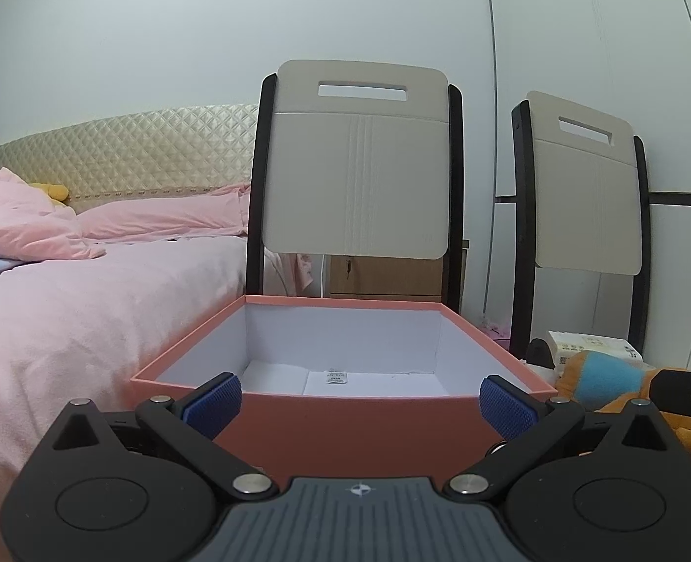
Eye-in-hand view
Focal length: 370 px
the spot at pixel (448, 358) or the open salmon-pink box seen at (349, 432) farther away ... the spot at pixel (448, 358)
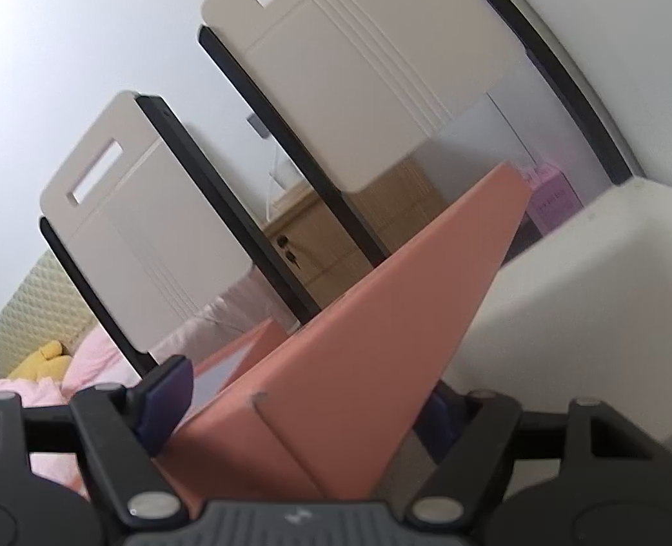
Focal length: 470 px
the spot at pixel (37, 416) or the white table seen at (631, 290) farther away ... the white table seen at (631, 290)
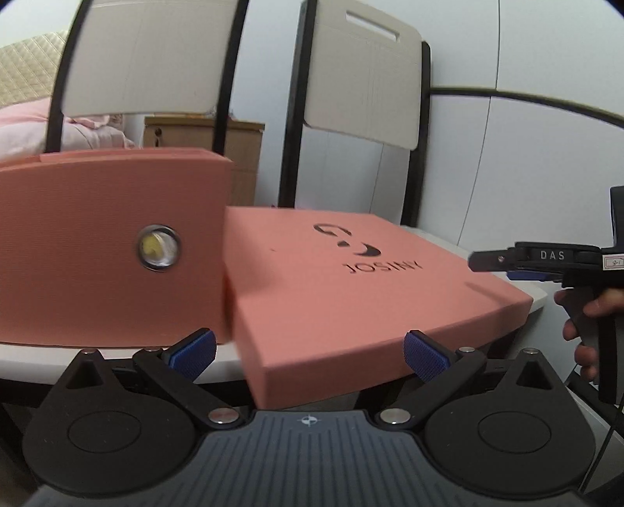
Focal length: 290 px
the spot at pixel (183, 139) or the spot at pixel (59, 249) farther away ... the spot at pixel (183, 139)
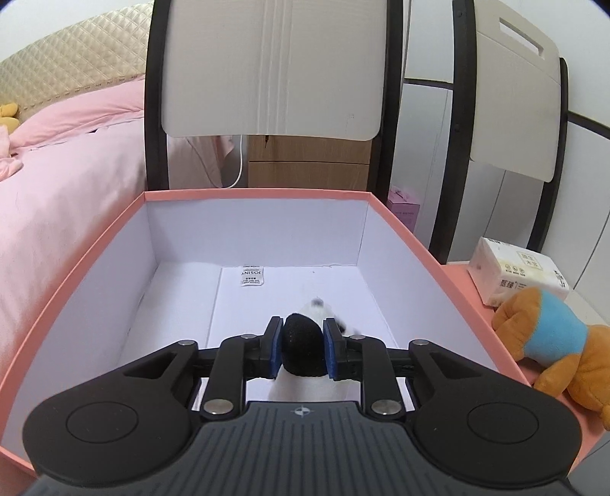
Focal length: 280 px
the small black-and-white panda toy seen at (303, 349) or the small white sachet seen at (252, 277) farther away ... the small white sachet
